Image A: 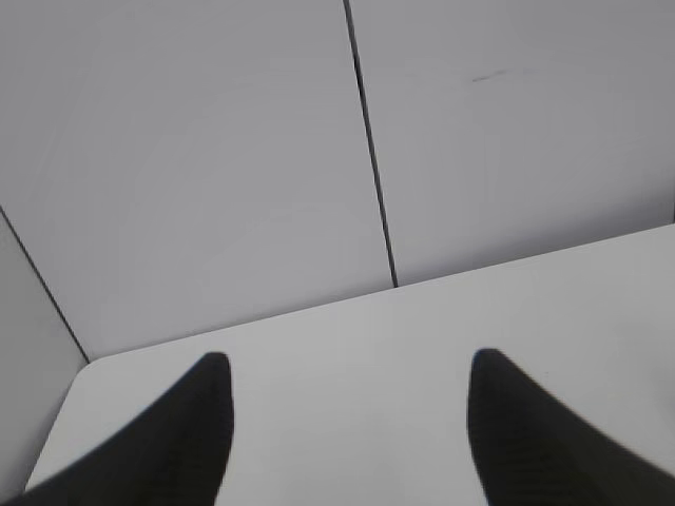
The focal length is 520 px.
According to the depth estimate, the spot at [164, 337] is 62 centimetres from the camera.
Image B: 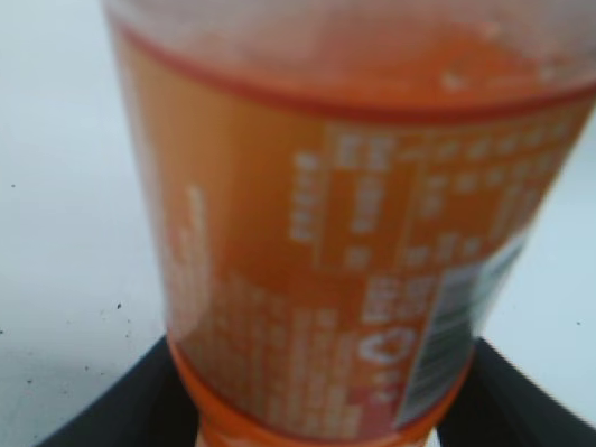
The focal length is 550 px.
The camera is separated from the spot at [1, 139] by 26 centimetres.
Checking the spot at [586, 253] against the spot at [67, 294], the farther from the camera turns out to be the spot at [586, 253].
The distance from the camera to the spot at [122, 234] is 22 centimetres.
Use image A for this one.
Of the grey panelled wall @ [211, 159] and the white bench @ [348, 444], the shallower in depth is the white bench.
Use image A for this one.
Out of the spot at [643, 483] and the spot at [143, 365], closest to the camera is the spot at [643, 483].
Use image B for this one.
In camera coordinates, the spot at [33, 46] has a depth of 32 centimetres.
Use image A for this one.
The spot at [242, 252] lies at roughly 58 centimetres from the camera.
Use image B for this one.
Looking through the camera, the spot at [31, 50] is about 32 centimetres away.
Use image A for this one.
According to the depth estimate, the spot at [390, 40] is 49 centimetres from the camera.
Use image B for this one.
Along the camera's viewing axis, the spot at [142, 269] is 20 centimetres out.
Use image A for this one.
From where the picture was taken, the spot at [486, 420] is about 11 centimetres away.
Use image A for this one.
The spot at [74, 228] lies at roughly 54 centimetres from the camera.
